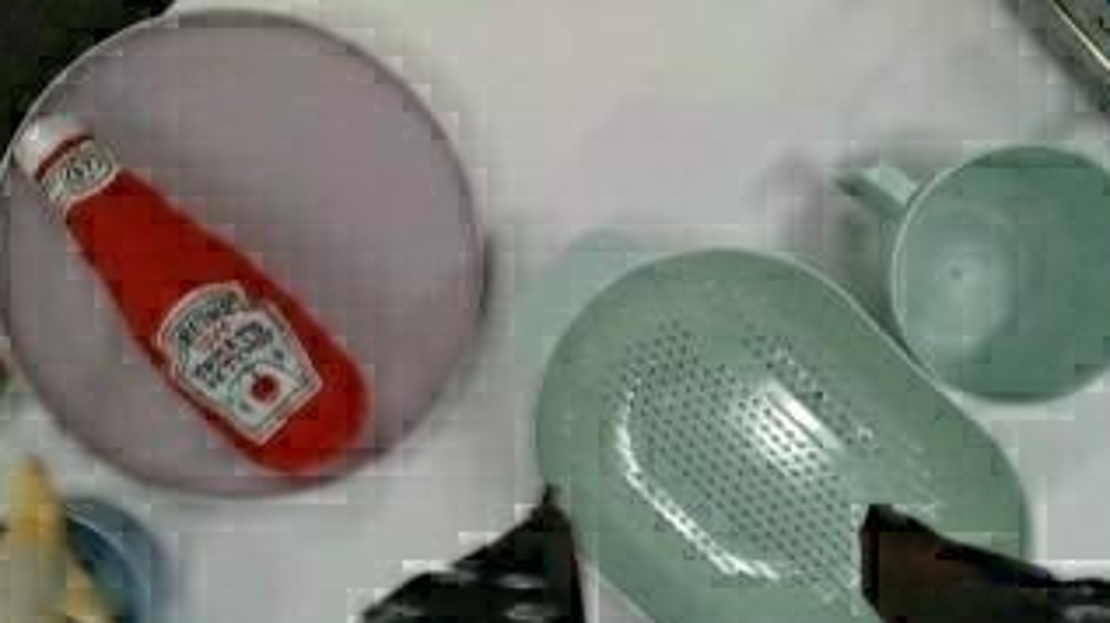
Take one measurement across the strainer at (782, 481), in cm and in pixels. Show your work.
Actual size ≈ 18.2 cm
Edge pixels: (646, 618), (906, 358)
Size in the image = sqrt((906 - 646)^2 + (618 - 358)^2) = 368 px
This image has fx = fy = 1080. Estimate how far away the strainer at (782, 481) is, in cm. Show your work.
Distance = focal length * actual size / size in the image = 1080 * 18.2 / 368 = 53.4 cm
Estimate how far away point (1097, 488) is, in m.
0.593
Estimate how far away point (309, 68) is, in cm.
57.6
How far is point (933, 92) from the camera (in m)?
0.589
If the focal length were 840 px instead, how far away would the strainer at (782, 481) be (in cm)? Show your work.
Distance = focal length * actual size / size in the image = 840 * 18.2 / 368 = 41.5 cm
